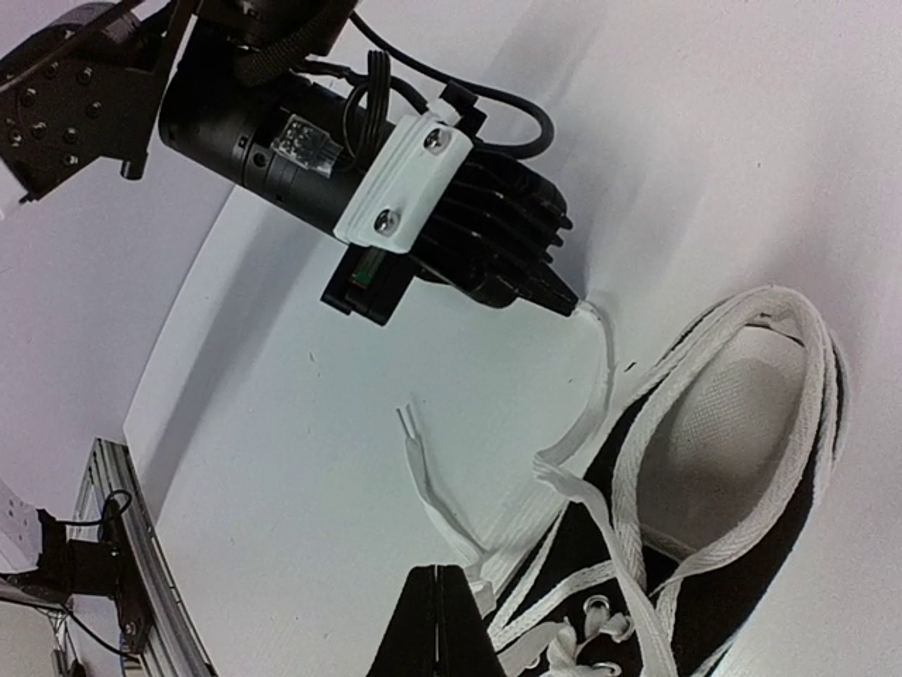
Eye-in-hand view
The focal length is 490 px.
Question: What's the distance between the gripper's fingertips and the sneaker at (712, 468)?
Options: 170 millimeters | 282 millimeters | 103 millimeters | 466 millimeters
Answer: 103 millimeters

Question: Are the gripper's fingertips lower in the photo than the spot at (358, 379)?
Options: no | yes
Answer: yes

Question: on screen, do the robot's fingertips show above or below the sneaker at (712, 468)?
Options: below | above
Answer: below

